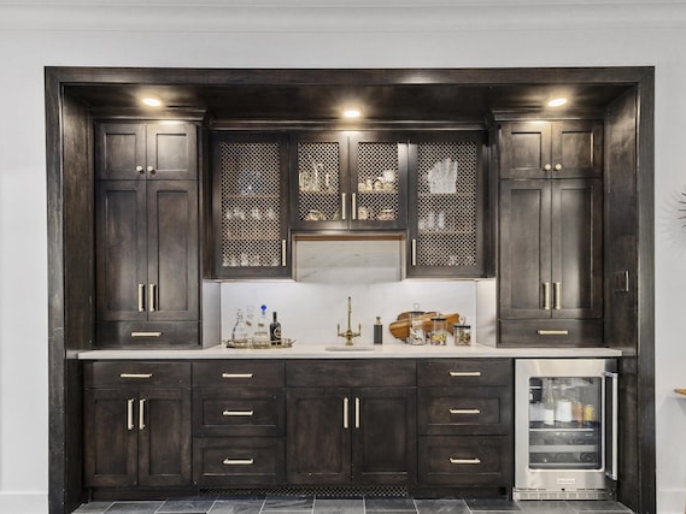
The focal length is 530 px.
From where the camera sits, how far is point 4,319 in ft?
9.69

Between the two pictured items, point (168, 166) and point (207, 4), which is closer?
point (207, 4)

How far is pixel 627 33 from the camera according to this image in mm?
2922

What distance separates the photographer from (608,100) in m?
3.19

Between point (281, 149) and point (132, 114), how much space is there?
3.14 ft

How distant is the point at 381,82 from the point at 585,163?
4.74ft

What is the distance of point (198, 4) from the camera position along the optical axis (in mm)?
2848

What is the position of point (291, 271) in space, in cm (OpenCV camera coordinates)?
(-35, 10, 354)

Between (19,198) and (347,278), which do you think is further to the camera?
(347,278)

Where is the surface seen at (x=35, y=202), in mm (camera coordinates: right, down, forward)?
(-1727, -305, 2963)

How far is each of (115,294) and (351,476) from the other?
185 centimetres

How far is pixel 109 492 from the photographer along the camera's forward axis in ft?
10.4

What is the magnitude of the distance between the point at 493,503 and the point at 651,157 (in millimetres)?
2188

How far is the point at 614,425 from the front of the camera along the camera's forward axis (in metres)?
3.09

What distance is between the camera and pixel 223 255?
355 centimetres

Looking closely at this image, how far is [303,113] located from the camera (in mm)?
3420

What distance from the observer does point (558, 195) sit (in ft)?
11.0

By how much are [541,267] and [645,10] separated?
1548 millimetres

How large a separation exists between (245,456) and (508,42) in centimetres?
283

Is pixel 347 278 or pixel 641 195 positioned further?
pixel 347 278

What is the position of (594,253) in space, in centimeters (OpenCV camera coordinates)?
(159, -2, 333)
